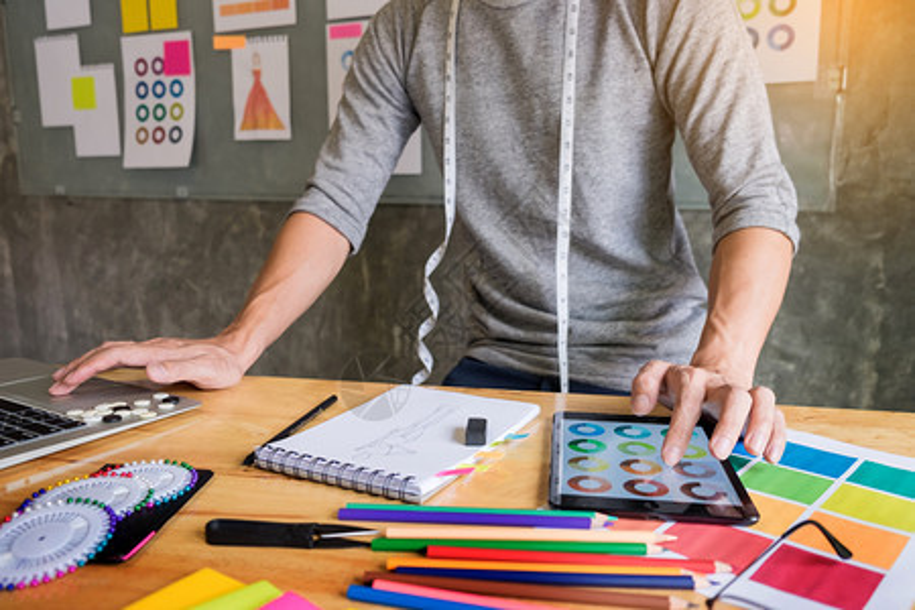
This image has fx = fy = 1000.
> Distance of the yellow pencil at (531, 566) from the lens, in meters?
0.546 m
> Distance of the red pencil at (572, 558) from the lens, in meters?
0.555 m
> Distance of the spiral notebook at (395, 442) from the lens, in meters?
0.735 m
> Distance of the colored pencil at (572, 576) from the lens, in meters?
0.537 m
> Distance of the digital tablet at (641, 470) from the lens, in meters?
0.678 m
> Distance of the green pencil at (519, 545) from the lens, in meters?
0.567 m
